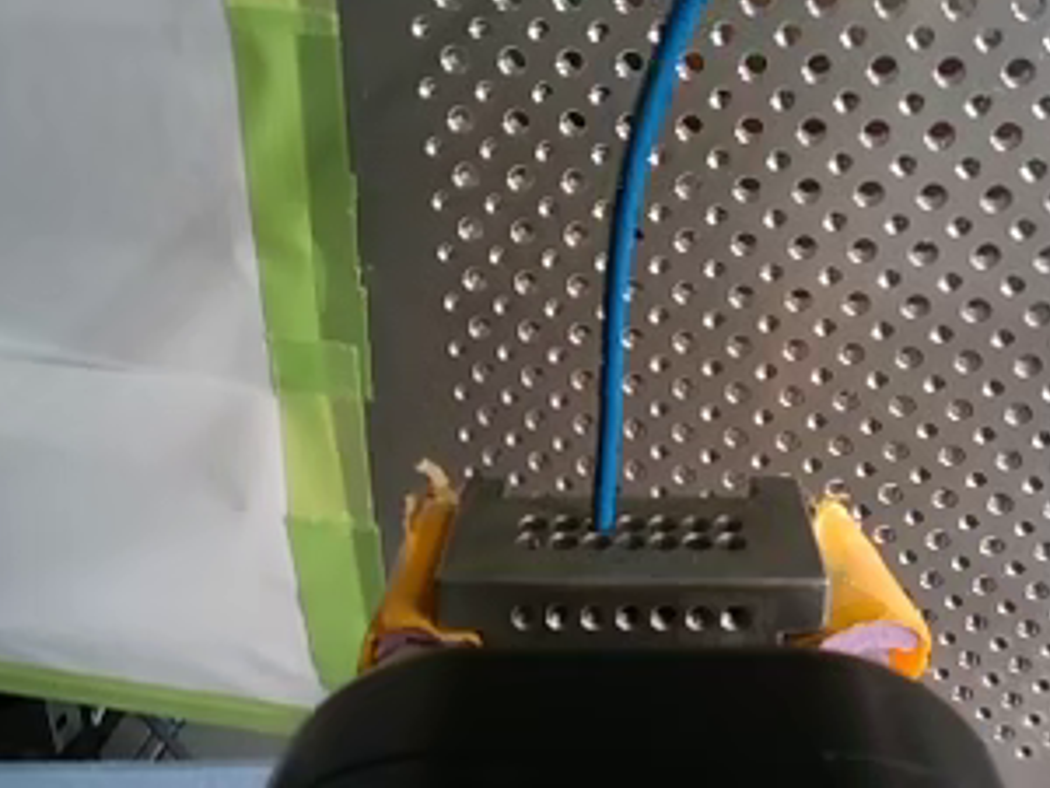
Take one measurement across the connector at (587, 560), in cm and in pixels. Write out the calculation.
True size ≈ 4.1 cm
Endpoints: (442, 560), (817, 560)
Size in the image = 817 - 442 = 375 px
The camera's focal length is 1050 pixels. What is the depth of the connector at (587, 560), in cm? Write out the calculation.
Distance = focal length × true size / size in the image = 1050 × 4.1 / 375 = 11.5 cm
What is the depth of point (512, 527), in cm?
12.2
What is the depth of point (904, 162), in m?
0.348
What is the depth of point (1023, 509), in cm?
40.1
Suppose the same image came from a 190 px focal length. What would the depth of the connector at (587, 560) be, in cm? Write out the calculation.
Distance = focal length × true size / size in the image = 190 × 4.1 / 375 = 2.1 cm
